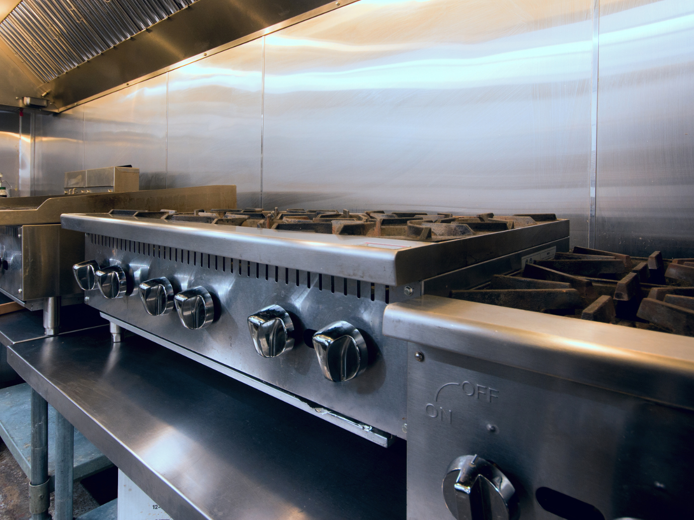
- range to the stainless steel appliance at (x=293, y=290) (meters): 0.785
